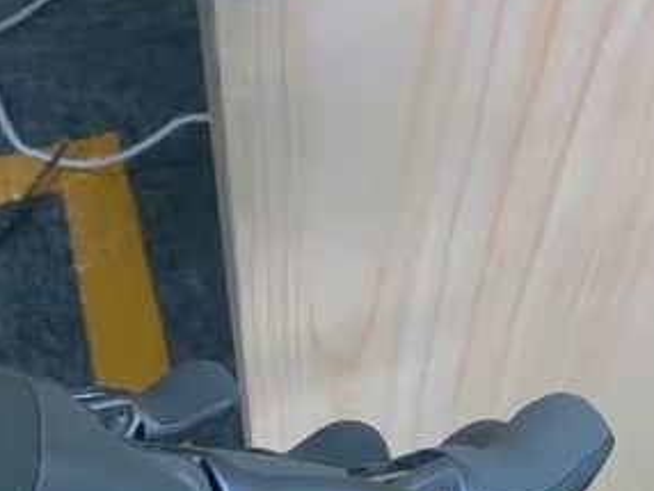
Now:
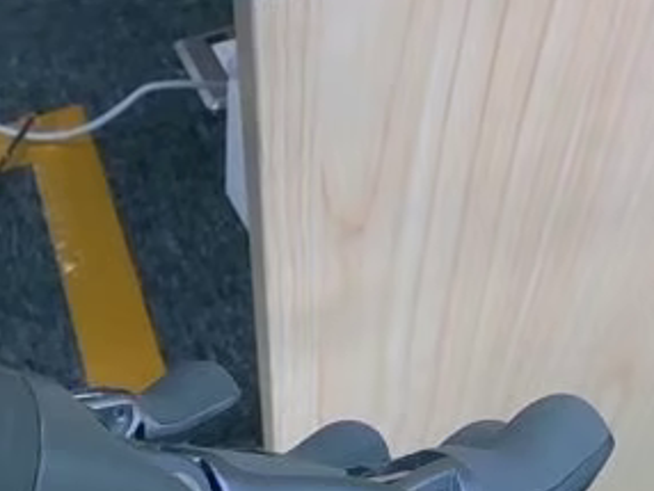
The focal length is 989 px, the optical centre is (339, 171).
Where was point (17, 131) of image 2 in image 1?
[50, 156]
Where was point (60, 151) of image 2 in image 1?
[91, 180]
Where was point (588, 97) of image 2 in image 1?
[611, 228]
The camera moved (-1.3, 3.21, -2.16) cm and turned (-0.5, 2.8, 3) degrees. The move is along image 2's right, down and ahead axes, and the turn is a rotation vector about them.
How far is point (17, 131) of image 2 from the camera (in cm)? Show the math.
Match in image 1: (50, 156)
Lens distortion: small
With the camera's turn undone = (50, 156) rotated by (0.5, -2.8, -3) degrees = (-4, 164)
Disparity in y = 164 - 131 = 33 px
Pixels from centre = 164 - 171 = -7 px
Depth = (focal length * move down - pixels from centre * move ahead) / disparity = (989 * 3.21 - (-7) * (-2.16)) / 33 = (3174.69 - 15.12) / 33 = 3159.57 / 33 = 95.7 cm
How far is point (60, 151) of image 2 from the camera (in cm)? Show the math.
Match in image 1: (91, 180)
Lens distortion: small
With the camera's turn undone = (91, 180) rotated by (0.5, -2.8, -3) degrees = (40, 186)
Disparity in y = 186 - 151 = 35 px
Pixels from centre = 186 - 171 = 15 px
Depth = (focal length * move down - pixels from centre * move ahead) / disparity = (989 * 3.21 - 15 * (-2.16)) / 35 = (3174.69 - (-32.4)) / 35 = 3207.09 / 35 = 91.6 cm
